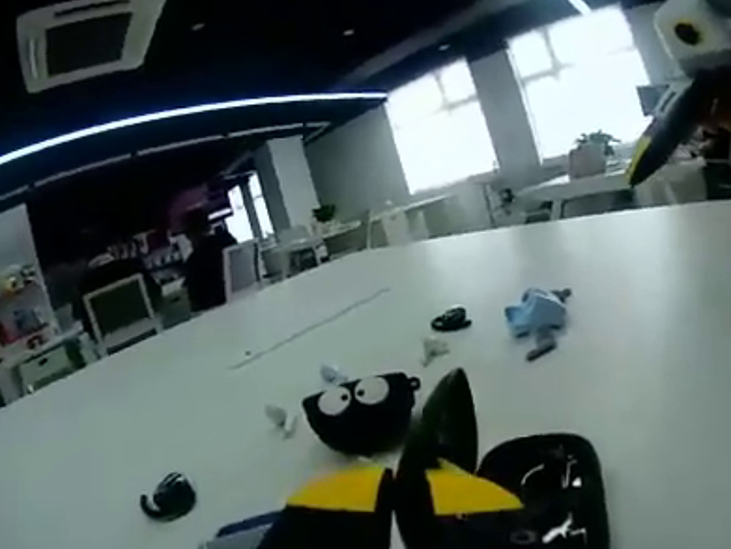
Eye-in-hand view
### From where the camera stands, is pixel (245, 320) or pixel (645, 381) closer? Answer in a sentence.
Pixel (645, 381) is closer.

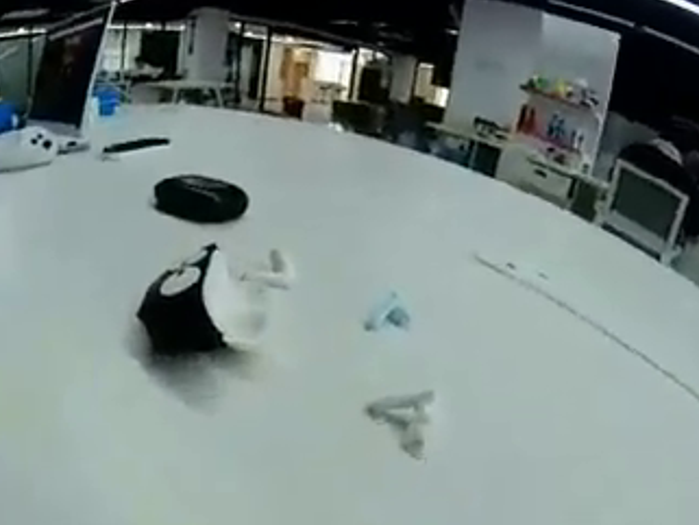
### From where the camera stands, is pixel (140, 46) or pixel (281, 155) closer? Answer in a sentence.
Pixel (281, 155) is closer.

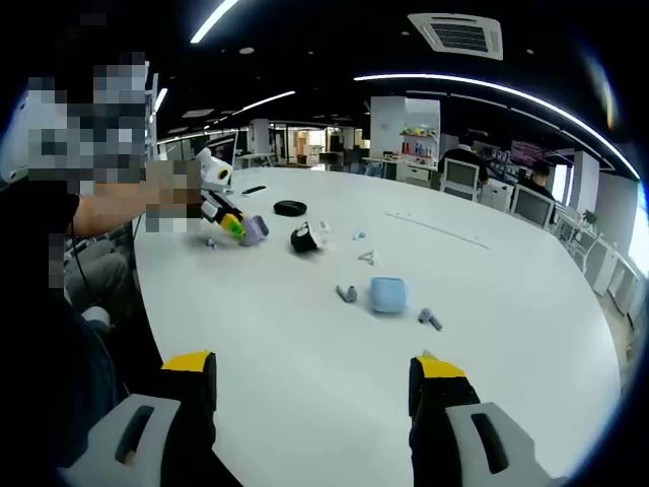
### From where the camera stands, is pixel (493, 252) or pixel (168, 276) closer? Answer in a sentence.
Pixel (168, 276) is closer.

